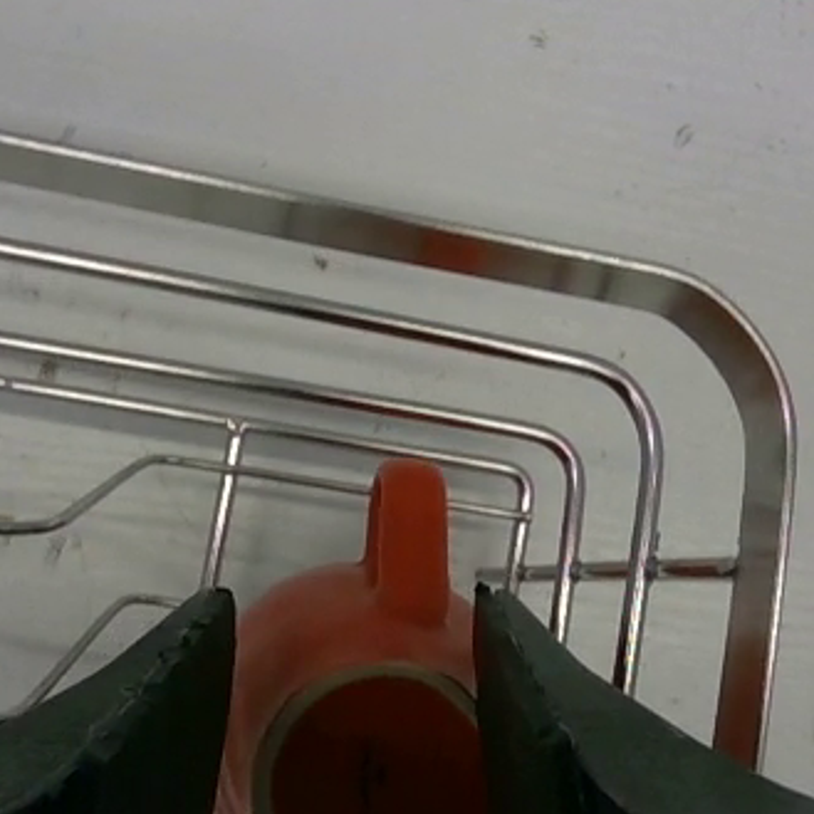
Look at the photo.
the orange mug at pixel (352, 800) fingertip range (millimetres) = 23
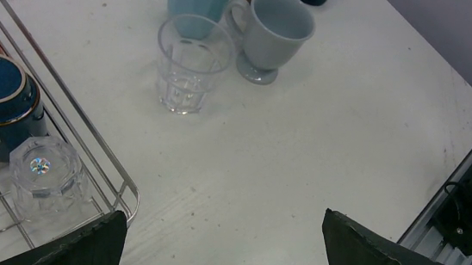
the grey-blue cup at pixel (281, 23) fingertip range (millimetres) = 384
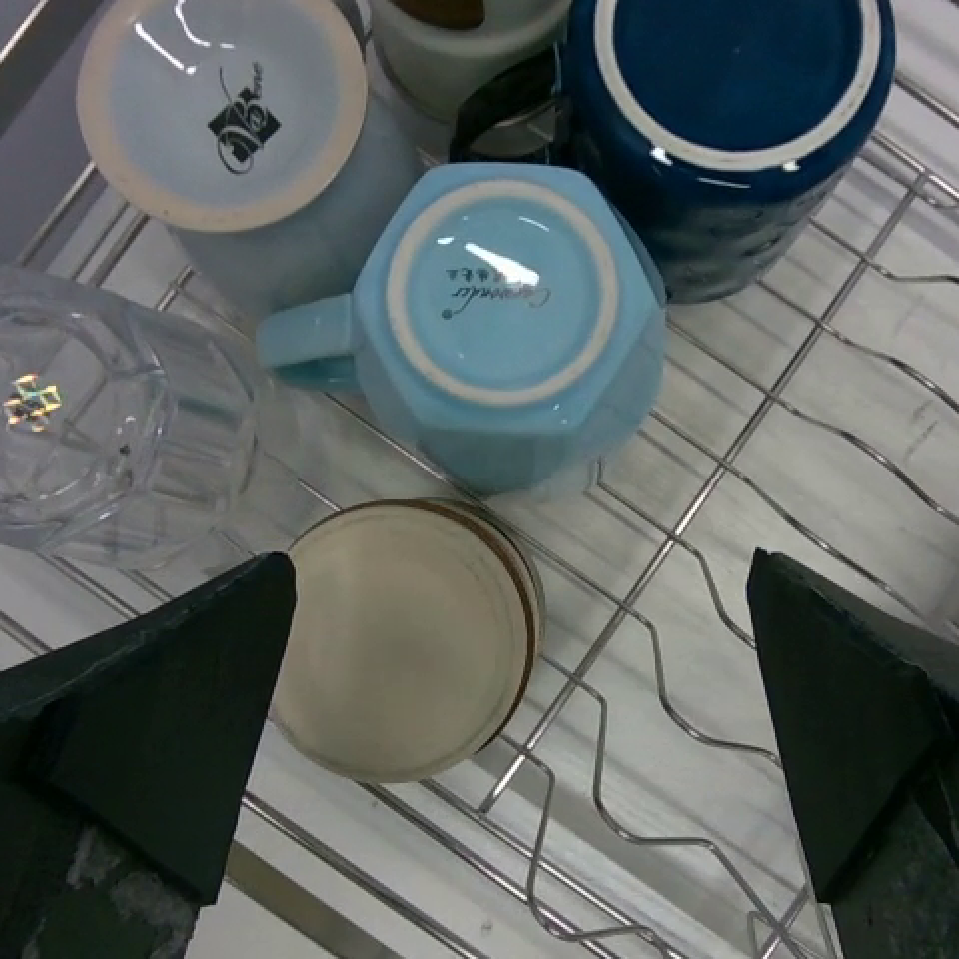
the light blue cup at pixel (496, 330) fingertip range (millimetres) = 58
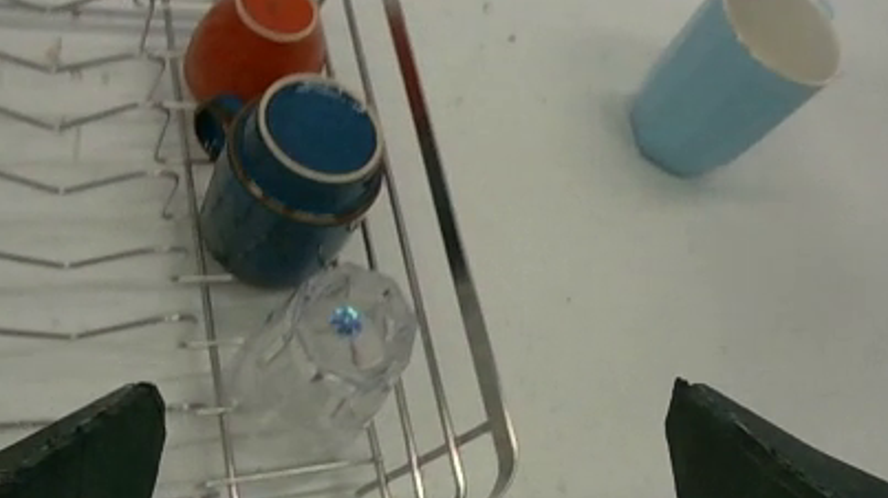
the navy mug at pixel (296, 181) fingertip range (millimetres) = 190
